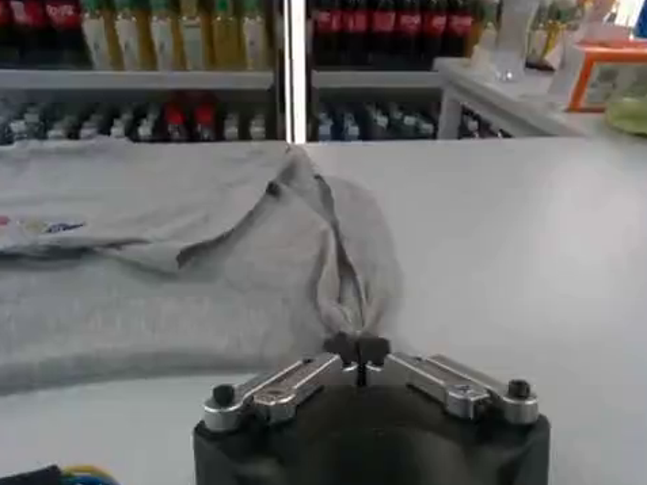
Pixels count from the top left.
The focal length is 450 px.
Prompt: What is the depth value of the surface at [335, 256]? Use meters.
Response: 0.287 m.

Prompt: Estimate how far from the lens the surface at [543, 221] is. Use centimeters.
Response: 35.4 cm.

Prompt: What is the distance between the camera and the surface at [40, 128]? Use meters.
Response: 1.185 m.

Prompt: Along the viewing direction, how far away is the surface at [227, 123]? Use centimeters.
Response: 125.5 cm.

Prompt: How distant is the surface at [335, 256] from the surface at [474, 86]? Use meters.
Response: 0.711 m.

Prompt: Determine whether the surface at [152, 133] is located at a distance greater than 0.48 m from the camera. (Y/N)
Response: Y.

